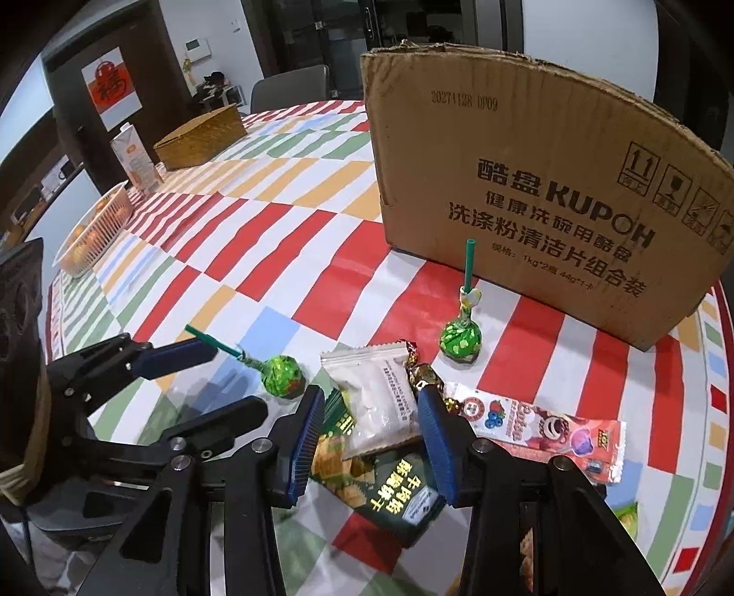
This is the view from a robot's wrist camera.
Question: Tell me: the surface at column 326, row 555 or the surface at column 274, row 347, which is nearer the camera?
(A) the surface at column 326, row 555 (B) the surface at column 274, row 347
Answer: A

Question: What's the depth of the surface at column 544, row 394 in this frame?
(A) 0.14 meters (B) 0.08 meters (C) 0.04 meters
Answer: A

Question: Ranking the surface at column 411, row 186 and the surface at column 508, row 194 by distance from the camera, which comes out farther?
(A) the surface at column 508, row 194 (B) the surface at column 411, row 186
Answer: B

